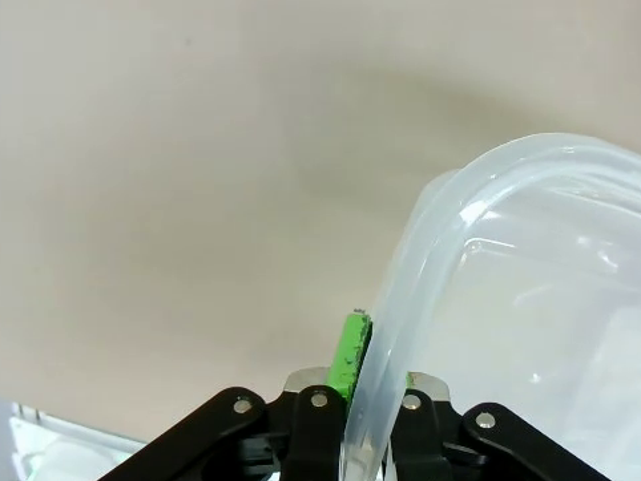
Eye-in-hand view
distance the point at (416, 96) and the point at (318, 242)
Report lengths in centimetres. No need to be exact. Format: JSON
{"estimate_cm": 12}
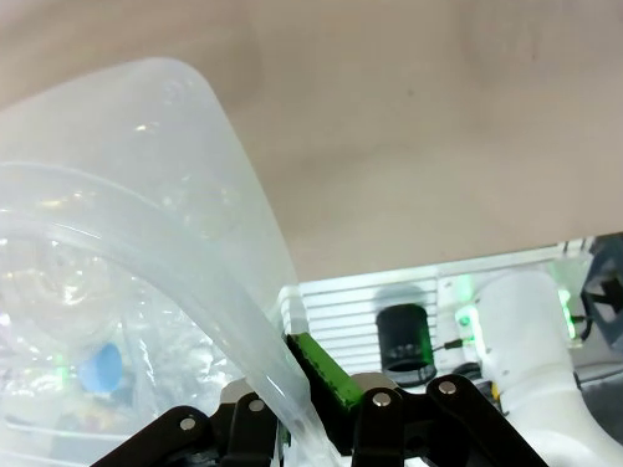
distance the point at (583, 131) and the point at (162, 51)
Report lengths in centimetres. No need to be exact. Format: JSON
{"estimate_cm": 29}
